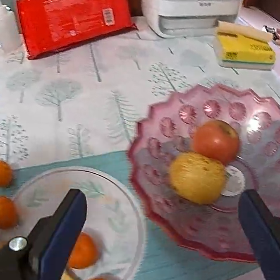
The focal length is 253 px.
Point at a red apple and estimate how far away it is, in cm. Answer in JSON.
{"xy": [216, 141], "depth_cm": 33.7}
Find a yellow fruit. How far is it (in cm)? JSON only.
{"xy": [197, 178], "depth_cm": 28.7}
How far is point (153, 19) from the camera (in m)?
0.609
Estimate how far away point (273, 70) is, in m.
0.577
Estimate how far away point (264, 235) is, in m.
0.083
